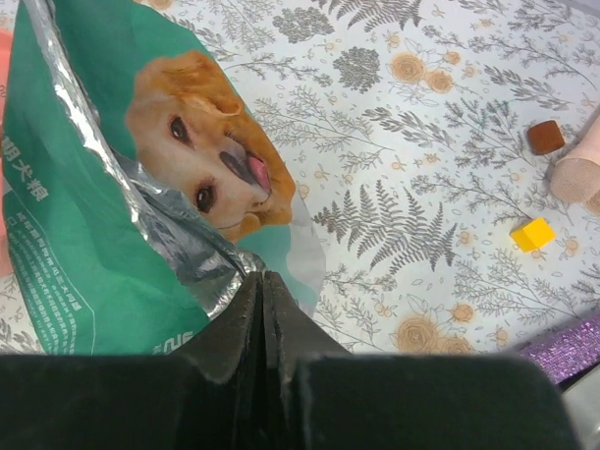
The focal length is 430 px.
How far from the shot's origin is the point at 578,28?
560mm

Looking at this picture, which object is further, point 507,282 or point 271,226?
point 507,282

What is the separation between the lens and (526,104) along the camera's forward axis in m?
0.53

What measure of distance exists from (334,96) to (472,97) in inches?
6.52

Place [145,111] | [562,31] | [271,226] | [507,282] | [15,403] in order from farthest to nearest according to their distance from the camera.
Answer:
[562,31] → [507,282] → [271,226] → [145,111] → [15,403]

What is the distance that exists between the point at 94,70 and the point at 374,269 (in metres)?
0.37

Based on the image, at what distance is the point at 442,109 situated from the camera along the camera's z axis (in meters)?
0.52

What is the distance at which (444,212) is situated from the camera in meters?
0.48

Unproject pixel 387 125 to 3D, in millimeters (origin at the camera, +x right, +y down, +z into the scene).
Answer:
(101, -116, 505)

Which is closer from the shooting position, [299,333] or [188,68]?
[299,333]

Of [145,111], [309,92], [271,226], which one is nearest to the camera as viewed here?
[145,111]

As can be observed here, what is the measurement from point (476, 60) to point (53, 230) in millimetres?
529

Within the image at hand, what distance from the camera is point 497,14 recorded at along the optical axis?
0.56 meters

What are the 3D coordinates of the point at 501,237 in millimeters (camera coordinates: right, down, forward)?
(219, 14, 481)

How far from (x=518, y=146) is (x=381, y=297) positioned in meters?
0.24

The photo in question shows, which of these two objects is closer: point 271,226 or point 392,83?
point 271,226

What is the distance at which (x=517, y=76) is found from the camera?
21.08 inches

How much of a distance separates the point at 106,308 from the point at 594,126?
0.54 m

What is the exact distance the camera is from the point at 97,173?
5.15 inches

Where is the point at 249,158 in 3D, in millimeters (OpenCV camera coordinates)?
(-23, -29, 189)

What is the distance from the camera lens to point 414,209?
48.1cm

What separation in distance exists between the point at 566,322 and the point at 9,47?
679mm

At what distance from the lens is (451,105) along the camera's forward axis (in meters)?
0.52
